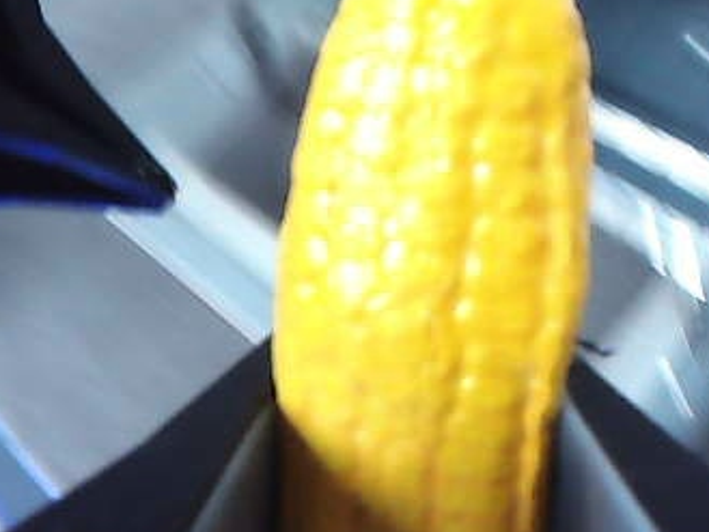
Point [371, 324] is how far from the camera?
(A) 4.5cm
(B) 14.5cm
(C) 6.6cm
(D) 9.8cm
(D)
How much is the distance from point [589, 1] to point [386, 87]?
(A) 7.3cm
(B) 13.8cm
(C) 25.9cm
(C)
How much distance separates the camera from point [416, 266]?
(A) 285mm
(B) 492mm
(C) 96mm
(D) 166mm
(C)
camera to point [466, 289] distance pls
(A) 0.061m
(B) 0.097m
(B)
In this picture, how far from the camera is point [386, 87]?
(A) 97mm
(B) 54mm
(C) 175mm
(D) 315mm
(A)
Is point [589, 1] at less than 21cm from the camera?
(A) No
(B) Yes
(A)
